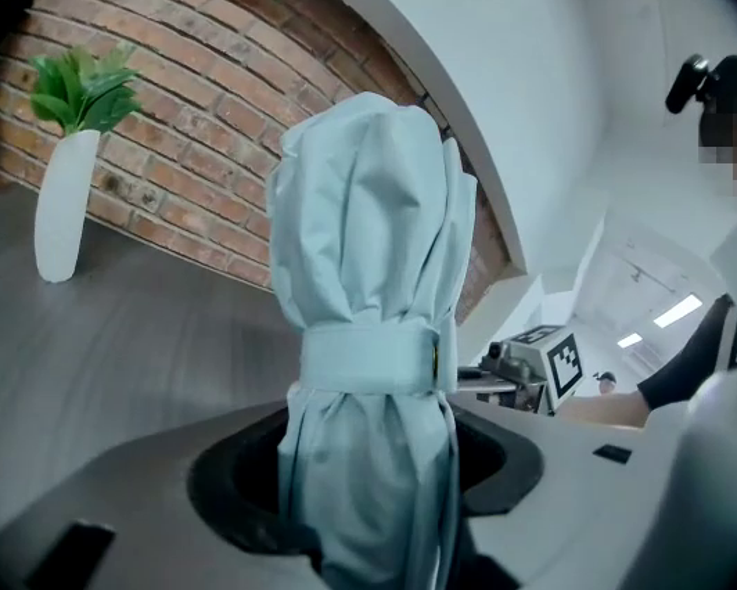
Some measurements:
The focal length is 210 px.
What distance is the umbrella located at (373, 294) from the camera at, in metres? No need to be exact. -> 0.09 metres
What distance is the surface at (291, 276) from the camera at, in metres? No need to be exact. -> 0.10 metres
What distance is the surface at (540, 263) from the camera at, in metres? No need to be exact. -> 1.00 metres
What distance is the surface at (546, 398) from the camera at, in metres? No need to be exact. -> 0.15 metres
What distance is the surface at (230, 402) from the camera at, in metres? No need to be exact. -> 0.23 metres
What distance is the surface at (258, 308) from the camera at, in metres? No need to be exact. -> 0.45 metres
